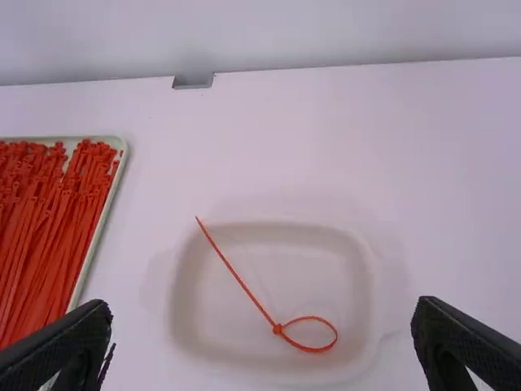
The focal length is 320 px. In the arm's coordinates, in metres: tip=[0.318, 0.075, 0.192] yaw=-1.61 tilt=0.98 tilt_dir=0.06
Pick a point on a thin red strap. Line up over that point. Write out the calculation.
Thin red strap: at (279, 327)
Going straight down, the gripper lands at: (300, 358)
Gap right in the picture: about -0.018 m
Gap up in the picture: about 0.026 m
Picture right, in the arm's axes = (cos(yaw), sin(yaw)) = (cos(-1.61), sin(-1.61)) = (-0.039, -0.999)
Picture up, in the arm's axes = (-sin(yaw), cos(yaw)) = (0.999, -0.039)
Move = gap right * picture right + gap up * picture up = -0.018 * (-0.039, -0.999) + 0.026 * (0.999, -0.039) = (0.027, 0.017) m
New position = tip + move = (0.318, 0.075) + (0.027, 0.017) = (0.345, 0.092) m
Distance to move = sqrt(0.027^2 + 0.017^2) = 0.032 m
Lined up already (within 0.02 m)? 0.032 >= 0.02, so no
